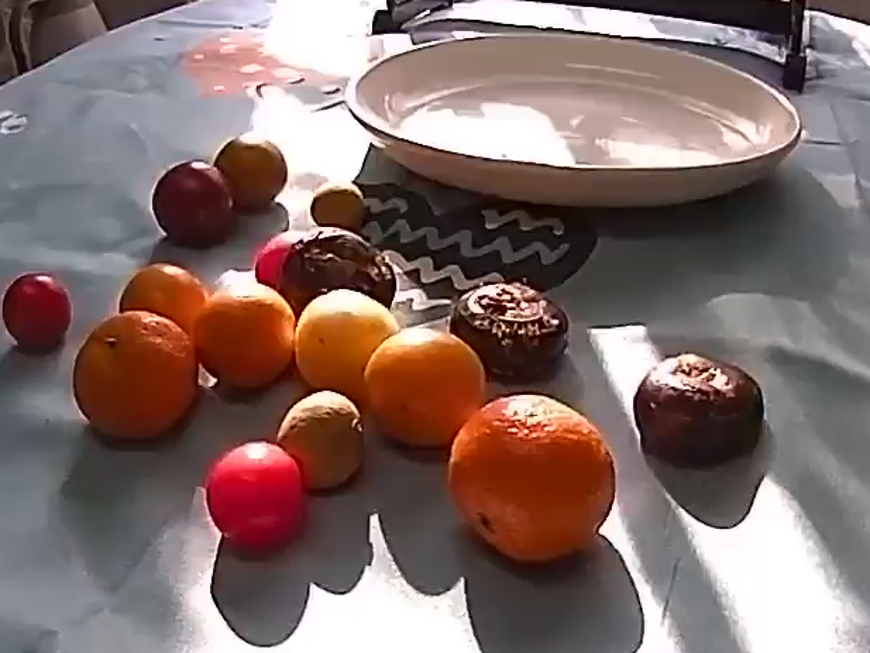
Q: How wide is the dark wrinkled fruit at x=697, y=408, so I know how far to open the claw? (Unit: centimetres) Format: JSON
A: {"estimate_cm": 4.3}
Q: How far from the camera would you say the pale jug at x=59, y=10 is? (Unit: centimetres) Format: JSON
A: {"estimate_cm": 104.1}
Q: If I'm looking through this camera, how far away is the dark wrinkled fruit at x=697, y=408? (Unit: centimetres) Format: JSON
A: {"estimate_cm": 26.6}
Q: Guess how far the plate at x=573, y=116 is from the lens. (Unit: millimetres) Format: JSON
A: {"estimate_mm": 506}
